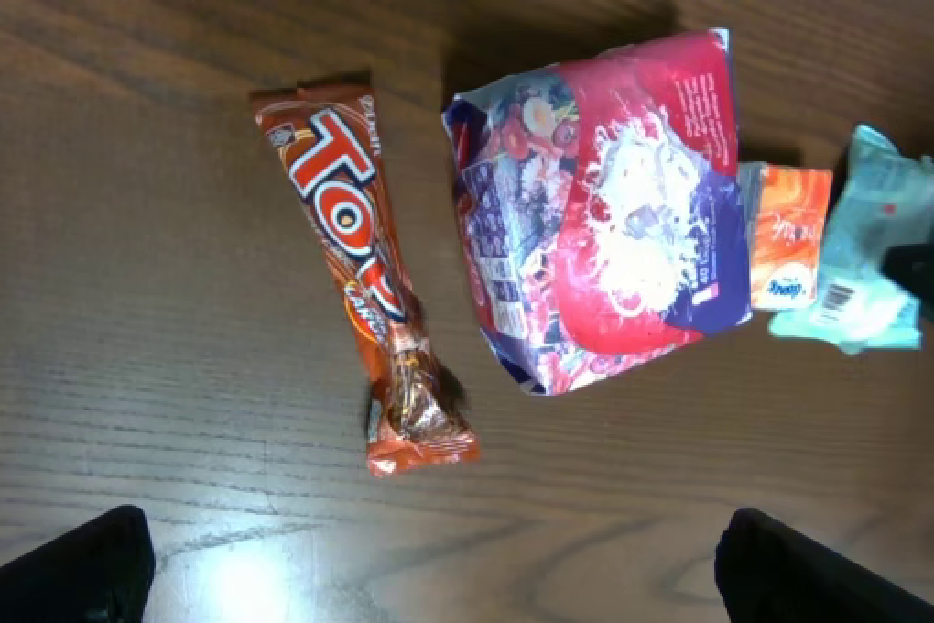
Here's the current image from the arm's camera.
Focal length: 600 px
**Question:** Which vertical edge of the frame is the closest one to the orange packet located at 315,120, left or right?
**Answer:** left

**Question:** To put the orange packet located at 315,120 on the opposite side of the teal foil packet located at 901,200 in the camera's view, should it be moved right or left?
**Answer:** right

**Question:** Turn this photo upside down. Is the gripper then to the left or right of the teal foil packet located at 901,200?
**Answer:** right

